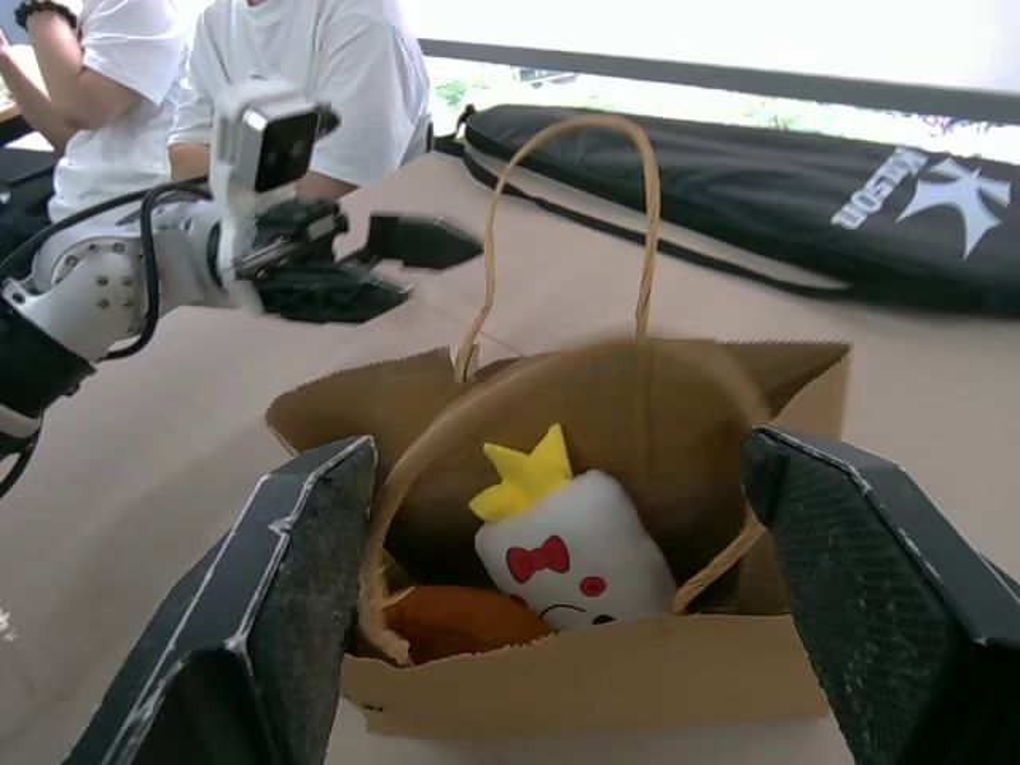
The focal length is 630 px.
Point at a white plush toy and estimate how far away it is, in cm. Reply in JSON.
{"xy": [564, 545], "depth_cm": 23.5}
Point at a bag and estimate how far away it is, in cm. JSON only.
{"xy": [654, 391], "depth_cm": 22.1}
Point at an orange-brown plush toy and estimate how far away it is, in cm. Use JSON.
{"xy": [443, 622], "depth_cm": 24.7}
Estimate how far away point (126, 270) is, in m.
0.32
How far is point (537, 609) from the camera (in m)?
0.25
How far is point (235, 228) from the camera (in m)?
0.31
